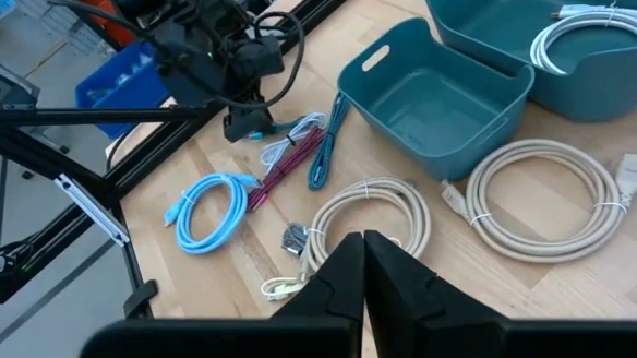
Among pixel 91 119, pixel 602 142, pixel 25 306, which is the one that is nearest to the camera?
pixel 602 142

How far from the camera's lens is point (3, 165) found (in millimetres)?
3298

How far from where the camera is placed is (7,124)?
0.517 m

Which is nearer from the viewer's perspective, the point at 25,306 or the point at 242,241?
the point at 242,241

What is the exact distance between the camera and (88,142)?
2.727 metres

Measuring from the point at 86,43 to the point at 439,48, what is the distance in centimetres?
273.1

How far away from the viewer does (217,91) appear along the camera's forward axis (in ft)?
1.288

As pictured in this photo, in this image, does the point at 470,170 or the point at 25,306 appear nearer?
the point at 470,170

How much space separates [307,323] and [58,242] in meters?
0.803

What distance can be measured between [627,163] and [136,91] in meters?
2.380

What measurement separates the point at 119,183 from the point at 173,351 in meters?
0.735

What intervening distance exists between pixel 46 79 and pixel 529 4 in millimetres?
4086

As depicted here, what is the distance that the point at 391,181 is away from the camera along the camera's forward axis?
417 mm

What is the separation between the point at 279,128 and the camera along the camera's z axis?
22.73 inches

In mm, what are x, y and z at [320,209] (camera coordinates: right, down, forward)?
(2, 37, 431)

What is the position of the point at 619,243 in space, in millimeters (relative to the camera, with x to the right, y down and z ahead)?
(269, 58, 305)

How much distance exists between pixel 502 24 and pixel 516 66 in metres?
0.164

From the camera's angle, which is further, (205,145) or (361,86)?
(205,145)

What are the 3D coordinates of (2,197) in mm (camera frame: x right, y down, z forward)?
(-2635, 151, 2976)

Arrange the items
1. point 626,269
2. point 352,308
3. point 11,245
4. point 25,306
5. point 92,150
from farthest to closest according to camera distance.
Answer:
point 92,150 → point 25,306 → point 11,245 → point 626,269 → point 352,308

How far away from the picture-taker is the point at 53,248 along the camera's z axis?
2.181ft

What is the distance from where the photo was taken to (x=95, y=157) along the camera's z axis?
2.554 m

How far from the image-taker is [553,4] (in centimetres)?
46.5
